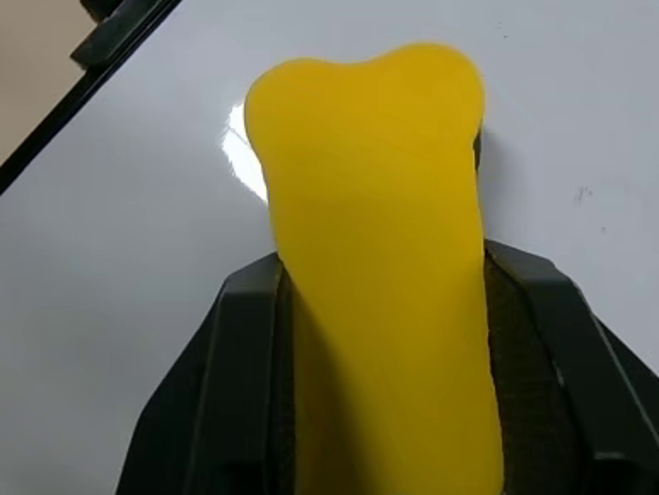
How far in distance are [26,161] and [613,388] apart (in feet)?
0.352

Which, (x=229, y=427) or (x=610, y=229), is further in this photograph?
(x=610, y=229)

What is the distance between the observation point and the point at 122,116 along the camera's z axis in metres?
0.125

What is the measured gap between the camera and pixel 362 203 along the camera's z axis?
3.68 inches

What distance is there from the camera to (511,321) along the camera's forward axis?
8.3 centimetres

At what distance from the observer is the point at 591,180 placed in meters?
0.112

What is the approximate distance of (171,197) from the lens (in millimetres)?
119

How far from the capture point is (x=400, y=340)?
3.55 inches

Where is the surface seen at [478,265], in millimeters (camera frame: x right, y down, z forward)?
(21, 2, 94)

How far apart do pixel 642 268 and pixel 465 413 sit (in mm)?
40

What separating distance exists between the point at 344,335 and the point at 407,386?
1.1cm

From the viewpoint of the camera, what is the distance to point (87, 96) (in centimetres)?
12.7

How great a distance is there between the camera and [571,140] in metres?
0.114

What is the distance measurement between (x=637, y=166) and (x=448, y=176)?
0.122 feet

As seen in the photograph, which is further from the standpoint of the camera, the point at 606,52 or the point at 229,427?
the point at 606,52

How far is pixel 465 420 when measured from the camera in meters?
0.091

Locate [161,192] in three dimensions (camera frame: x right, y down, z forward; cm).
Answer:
(-3.0, -1.0, 11.9)

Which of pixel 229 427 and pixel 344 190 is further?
pixel 344 190

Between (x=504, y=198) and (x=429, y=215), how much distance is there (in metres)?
0.025

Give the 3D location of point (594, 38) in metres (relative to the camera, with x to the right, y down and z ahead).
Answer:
(0.047, -0.037, 0.117)

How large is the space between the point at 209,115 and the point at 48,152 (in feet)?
0.104
